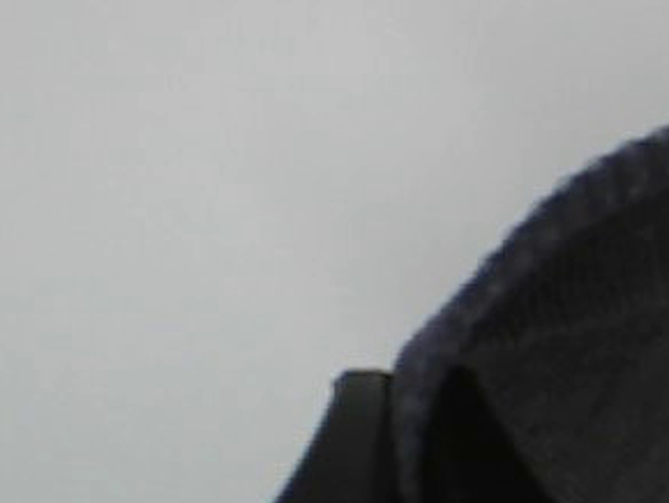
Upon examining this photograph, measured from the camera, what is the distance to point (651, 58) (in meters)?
0.41

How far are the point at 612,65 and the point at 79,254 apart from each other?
0.732 feet

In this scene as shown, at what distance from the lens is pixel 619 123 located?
399mm

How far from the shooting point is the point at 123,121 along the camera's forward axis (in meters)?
0.49

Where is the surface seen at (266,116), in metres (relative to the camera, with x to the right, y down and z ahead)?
(-0.028, -0.054, 0.458)

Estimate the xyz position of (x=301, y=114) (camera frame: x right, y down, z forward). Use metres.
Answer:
(-0.013, -0.055, 0.452)

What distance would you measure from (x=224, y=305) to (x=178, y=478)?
6.3 cm

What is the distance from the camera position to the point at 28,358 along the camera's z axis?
45.7 cm

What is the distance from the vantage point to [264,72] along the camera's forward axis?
470 millimetres

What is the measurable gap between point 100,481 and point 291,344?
0.277ft

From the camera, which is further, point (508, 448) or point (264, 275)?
point (264, 275)

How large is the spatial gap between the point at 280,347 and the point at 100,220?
105 millimetres

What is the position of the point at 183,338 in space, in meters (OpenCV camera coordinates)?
(-0.056, 0.032, 0.432)

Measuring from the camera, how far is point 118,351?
44.1cm

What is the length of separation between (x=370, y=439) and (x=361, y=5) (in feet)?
1.26

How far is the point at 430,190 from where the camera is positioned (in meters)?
0.42

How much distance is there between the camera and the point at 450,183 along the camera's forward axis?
16.34 inches

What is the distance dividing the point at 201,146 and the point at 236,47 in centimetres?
5.0

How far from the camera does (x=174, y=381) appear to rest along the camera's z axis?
42.7 centimetres

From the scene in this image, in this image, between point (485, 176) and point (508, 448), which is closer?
point (508, 448)
